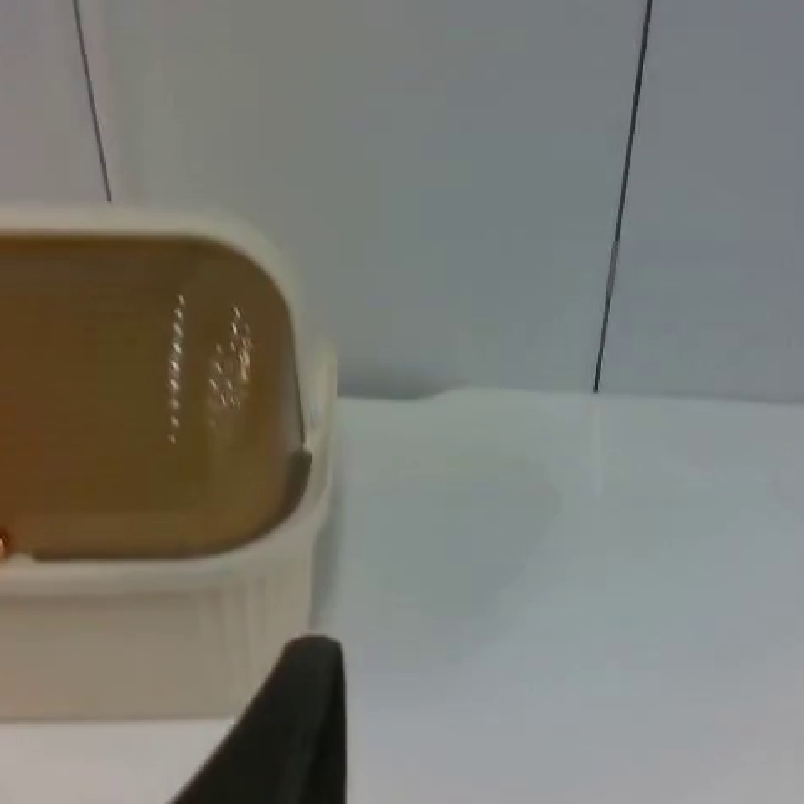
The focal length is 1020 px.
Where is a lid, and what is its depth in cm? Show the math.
Pixel: (77, 377)
Opposite edges: (82, 211), (82, 556)
Size in the image = 556 - 211 = 345 px
Real size ≈ 17.4 cm
Distance = focal length · real size / size in the image = 1020 · 17.4 / 345 = 51.4 cm
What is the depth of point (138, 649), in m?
0.533
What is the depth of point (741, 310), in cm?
80.1
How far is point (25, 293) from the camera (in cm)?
50.8
